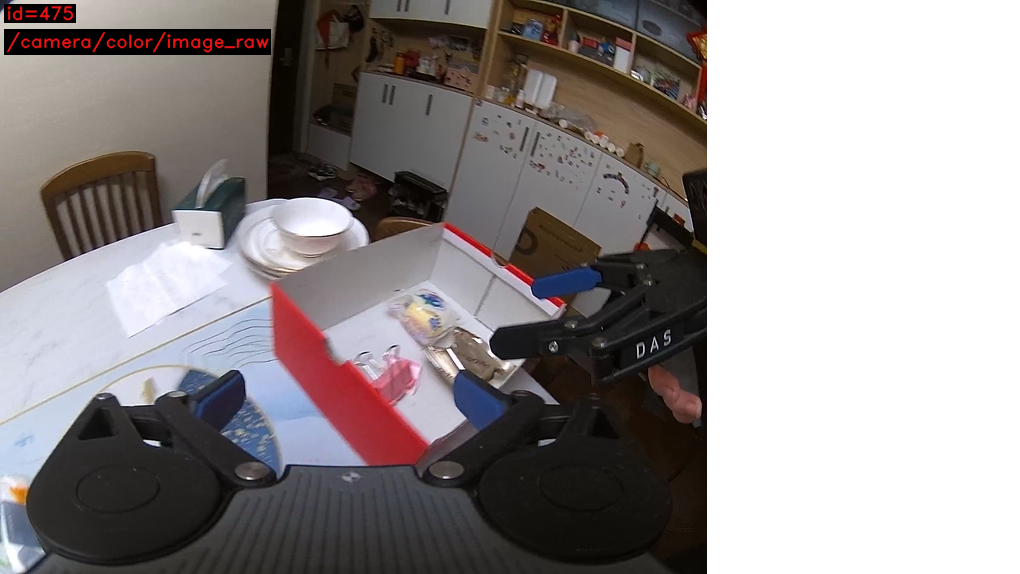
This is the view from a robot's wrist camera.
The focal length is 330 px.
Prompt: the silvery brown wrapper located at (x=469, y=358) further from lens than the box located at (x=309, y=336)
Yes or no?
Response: yes

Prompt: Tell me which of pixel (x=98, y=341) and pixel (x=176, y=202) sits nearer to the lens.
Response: pixel (x=98, y=341)

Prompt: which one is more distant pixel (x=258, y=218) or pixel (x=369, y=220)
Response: pixel (x=369, y=220)

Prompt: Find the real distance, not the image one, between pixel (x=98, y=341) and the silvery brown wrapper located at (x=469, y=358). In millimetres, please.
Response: 476

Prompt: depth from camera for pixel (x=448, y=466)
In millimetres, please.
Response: 61

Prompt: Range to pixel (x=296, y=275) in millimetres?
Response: 333

